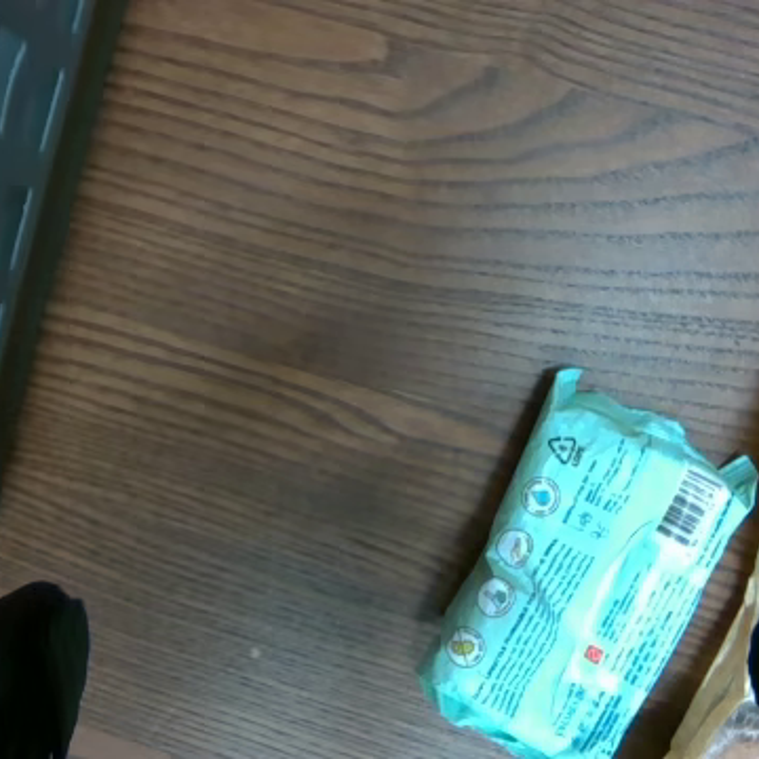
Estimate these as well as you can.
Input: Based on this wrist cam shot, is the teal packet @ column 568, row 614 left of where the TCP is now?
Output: No.
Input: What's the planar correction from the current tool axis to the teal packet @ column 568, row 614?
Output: 0.053 m to the right / 0.098 m down.
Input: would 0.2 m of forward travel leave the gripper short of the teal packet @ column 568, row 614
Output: No.
